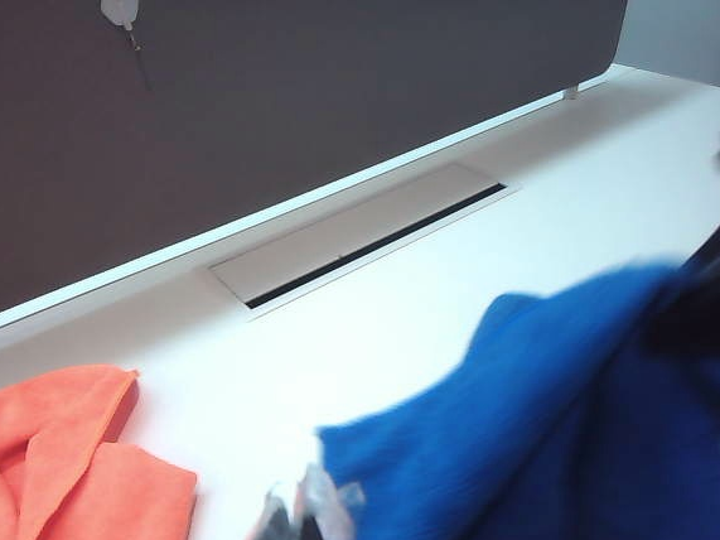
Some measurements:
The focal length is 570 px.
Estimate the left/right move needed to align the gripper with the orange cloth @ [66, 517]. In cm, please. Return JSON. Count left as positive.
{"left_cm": 17.2}
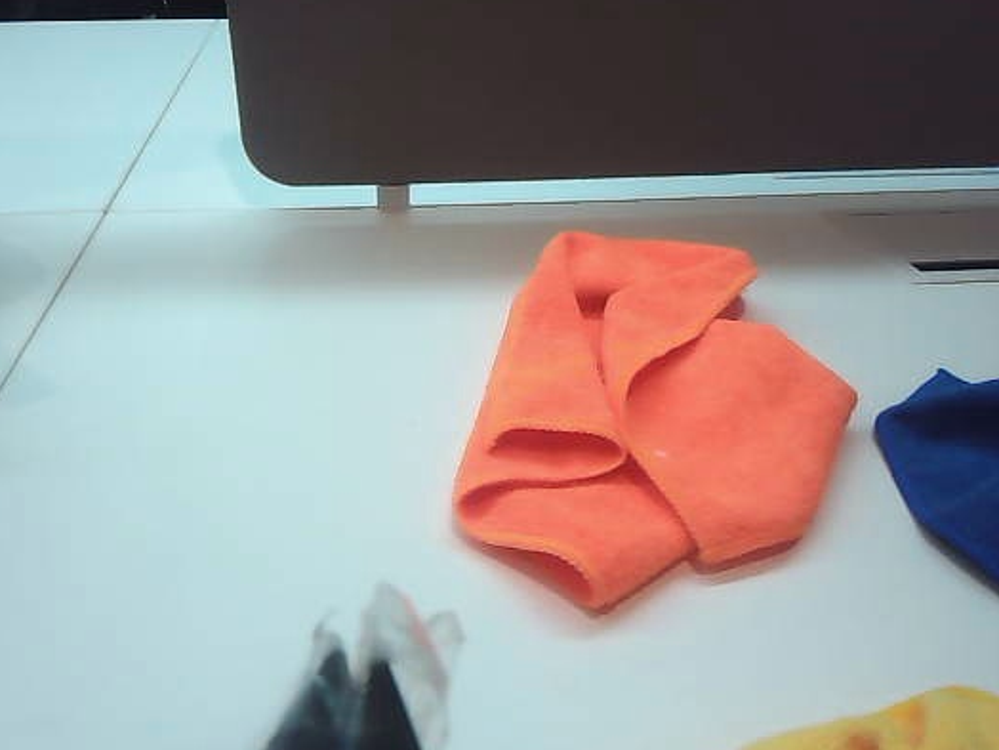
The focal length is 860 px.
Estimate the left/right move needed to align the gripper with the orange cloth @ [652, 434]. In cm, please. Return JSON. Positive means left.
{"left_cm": -9.8}
